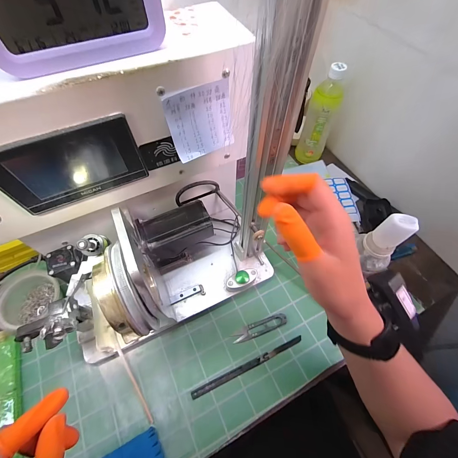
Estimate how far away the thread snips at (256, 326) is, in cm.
42.4
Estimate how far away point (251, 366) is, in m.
0.395
